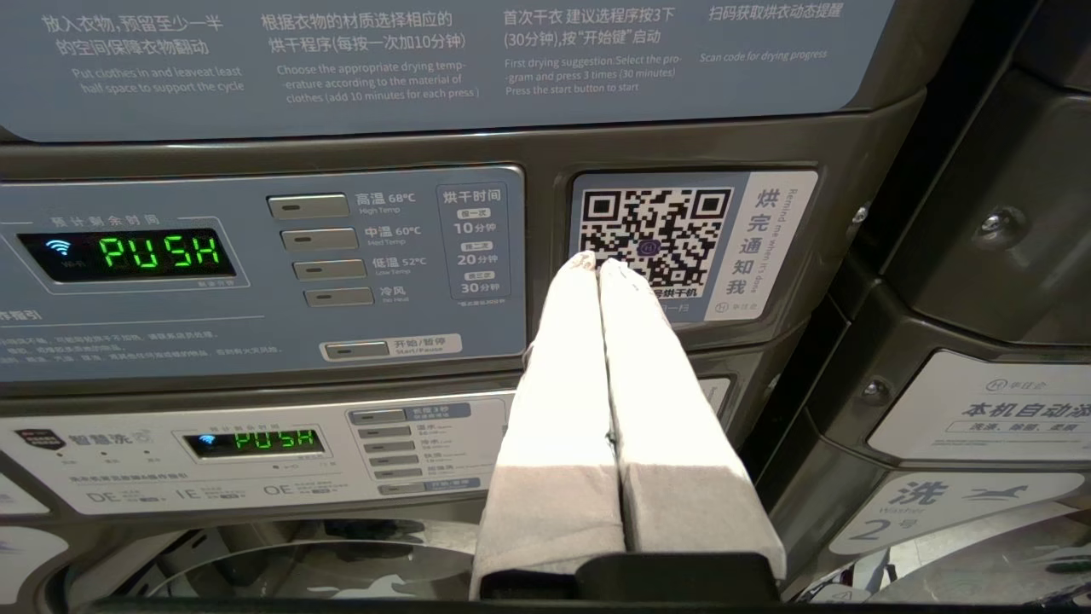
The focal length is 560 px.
1. What's the camera's distance to the display located at (146, 254)?
Options: 0.066 m | 0.207 m | 0.368 m | 0.117 m
0.207 m
2. Give me the depth of the QR code located at (653, 227).
Options: 0.085 m | 0.140 m | 0.230 m
0.230 m
3. Work out how long the display located at (146, 254) is.
Options: 0.069 m | 0.042 m | 0.025 m
0.069 m
